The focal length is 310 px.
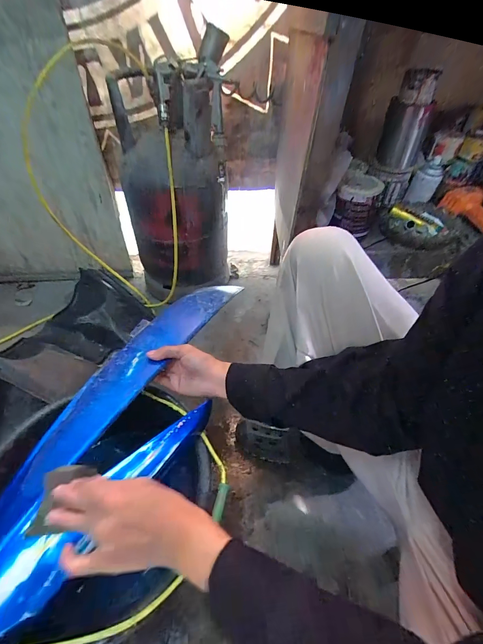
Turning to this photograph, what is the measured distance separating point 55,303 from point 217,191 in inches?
29.27

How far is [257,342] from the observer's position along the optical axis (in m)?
0.91

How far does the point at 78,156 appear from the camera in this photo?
90.2 centimetres

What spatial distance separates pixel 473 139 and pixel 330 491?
39.04 inches

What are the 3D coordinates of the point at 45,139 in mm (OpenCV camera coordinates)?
(-516, -481, 806)

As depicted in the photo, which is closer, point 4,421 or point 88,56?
point 4,421

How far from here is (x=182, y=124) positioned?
83.8cm

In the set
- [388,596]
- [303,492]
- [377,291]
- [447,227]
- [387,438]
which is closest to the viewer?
[387,438]

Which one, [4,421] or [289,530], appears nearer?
[289,530]

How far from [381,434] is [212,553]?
0.774 feet

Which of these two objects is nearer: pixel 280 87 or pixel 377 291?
pixel 377 291

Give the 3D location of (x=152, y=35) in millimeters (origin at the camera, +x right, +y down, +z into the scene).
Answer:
(-211, -678, 724)

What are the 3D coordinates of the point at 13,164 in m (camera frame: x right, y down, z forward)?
(-0.732, -0.508, 0.987)

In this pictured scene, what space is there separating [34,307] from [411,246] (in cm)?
123.6

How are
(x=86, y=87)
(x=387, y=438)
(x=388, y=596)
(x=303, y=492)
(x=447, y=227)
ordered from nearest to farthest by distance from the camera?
(x=387, y=438) < (x=388, y=596) < (x=303, y=492) < (x=447, y=227) < (x=86, y=87)

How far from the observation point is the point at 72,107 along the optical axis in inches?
32.89

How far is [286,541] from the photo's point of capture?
594 mm

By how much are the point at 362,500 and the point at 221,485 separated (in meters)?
0.39

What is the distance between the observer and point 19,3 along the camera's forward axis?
2.099 ft

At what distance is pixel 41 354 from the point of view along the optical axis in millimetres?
726

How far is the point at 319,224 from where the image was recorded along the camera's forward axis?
736 mm

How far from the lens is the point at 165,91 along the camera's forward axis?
0.70 m

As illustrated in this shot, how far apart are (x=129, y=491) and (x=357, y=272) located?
0.39 metres
